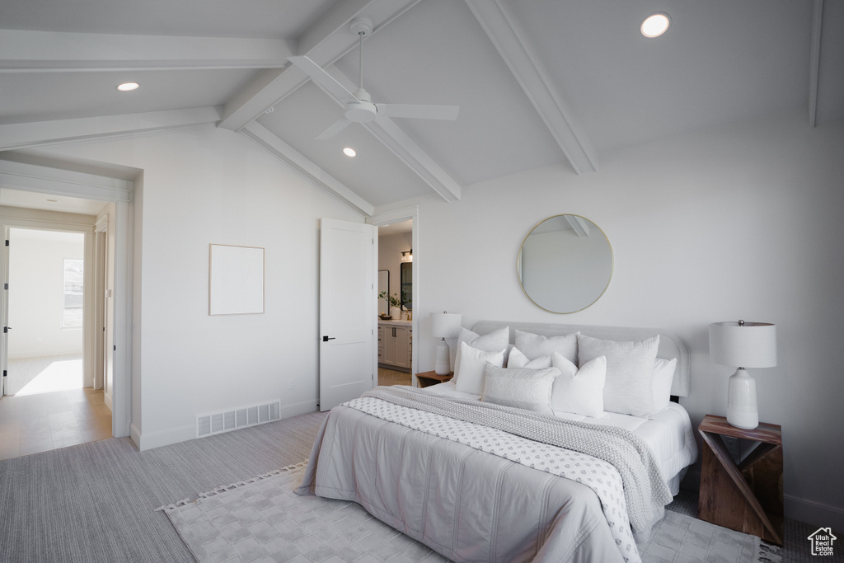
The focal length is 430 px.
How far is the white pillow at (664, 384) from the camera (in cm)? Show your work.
Opposite edges: (666, 359), (656, 412)
Physical span ≈ 36.2 cm
Apparent span = √((666 - 656)² + (412 - 359)²) = 54 px
Depth = focal length × physical span / apparent span = 430 × 36.2 / 54 = 288.3 cm
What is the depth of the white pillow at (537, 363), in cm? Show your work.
Opposite edges: (507, 357), (551, 358)
Physical span ≈ 33.6 cm
Apparent span = √((551 - 507)² + (358 - 357)²) = 44 px
Depth = focal length × physical span / apparent span = 430 × 33.6 / 44 = 328.4 cm
